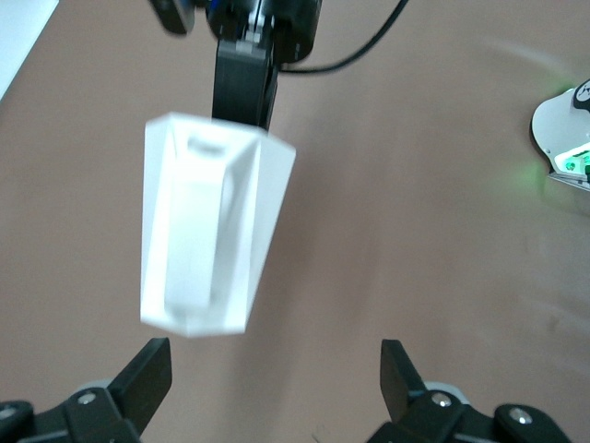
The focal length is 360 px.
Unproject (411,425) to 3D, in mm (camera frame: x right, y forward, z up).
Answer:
(29, 91, -51)

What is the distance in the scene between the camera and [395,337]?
0.593m

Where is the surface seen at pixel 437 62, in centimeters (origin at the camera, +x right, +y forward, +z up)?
(28.3, 71.9, 33.0)

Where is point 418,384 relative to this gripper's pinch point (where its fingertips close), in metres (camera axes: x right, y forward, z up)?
(0.050, -0.048, 0.010)

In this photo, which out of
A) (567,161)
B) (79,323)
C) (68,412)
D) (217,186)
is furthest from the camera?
(567,161)

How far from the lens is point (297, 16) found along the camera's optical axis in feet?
0.819

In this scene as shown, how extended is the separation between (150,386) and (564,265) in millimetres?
757

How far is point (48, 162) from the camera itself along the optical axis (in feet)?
1.951

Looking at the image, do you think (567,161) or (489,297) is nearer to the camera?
(489,297)

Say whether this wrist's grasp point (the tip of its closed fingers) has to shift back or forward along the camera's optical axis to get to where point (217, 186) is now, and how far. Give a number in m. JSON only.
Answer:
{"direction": "forward", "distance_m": 0.026}

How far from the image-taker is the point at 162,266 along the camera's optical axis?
200mm

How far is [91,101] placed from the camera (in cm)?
62.6

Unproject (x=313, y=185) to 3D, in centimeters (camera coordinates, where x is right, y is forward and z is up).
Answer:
(2.8, 63.4, 7.2)

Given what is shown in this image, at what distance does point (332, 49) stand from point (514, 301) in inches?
22.80

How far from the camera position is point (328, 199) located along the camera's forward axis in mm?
631

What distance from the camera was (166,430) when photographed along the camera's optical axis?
0.530m

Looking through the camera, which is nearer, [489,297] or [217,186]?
[217,186]

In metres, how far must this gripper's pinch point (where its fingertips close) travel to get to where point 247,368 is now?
0.433

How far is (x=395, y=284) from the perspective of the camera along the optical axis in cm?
61.2

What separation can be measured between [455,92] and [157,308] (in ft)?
2.340

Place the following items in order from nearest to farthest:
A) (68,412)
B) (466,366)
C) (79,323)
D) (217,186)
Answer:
(68,412) < (217,186) < (79,323) < (466,366)

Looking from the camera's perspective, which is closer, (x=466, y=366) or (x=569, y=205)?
(x=466, y=366)

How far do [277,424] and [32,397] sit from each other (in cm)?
36.3

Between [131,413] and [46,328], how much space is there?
54.7cm

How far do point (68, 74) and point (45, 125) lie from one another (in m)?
0.105

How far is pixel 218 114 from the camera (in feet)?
0.866

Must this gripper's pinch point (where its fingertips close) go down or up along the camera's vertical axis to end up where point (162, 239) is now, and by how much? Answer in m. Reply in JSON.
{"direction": "up", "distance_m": 0.054}
